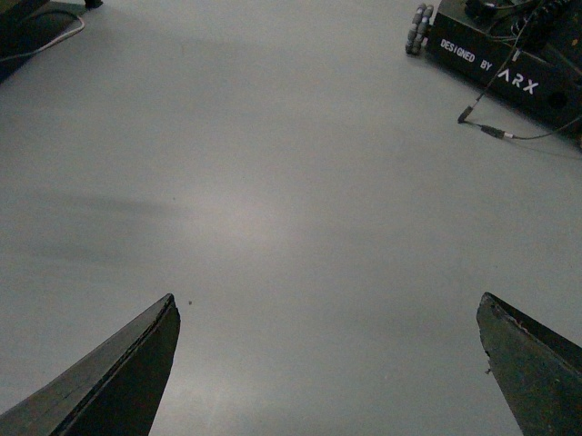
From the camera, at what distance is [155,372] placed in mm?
86

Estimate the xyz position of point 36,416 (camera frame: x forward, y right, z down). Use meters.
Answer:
(0.061, -0.043, 0.033)

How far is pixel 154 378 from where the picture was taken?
8.6cm

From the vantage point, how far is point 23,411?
0.203 feet

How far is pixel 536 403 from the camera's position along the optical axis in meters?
0.079

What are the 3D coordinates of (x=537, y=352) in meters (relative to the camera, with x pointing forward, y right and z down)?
(0.076, 0.052, 0.028)

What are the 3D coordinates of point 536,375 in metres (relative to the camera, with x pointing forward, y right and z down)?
(0.079, 0.054, 0.034)

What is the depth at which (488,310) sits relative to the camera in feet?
0.308

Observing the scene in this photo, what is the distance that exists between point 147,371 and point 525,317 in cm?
9.1

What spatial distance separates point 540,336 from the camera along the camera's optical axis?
7.9 cm

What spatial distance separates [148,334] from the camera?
0.082 meters

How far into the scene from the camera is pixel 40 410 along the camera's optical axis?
0.062m

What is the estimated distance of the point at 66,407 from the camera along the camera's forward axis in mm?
62
